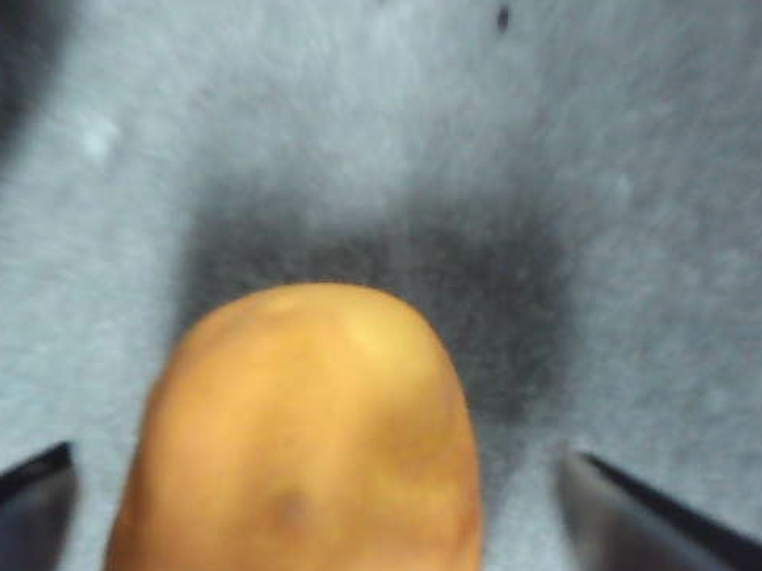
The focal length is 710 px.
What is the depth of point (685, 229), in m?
0.139
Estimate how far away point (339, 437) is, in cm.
10.4
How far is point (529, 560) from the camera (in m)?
0.149
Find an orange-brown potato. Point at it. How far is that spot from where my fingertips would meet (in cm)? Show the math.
Where the fingertips would meet: at (317, 460), depth ≈ 13.4 cm
Orange-brown potato: at (300, 507), depth ≈ 9.9 cm
Ahead = object depth - fingertip depth = 9.9 - 13.4 = -3.5 cm
Right of the fingertips ≈ -0.2 cm
Down from the fingertips ≈ 0.0 cm
Straight-line distance = √(ahead² + right² + down²) = √((-3.5)² + (-0.2)² + 0.0²) = 3.5 cm
